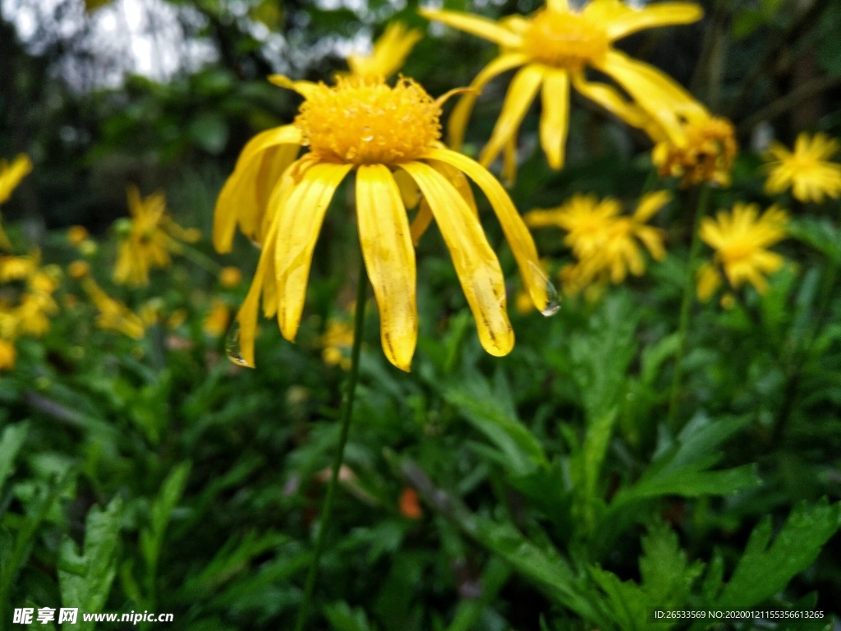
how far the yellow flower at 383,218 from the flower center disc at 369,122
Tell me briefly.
Around 0.7 inches.
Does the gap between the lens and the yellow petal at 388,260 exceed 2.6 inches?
yep
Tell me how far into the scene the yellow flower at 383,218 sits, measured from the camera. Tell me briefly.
The depth is 3.8 inches.
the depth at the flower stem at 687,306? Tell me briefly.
It's roughly 5.1 inches from the lens.
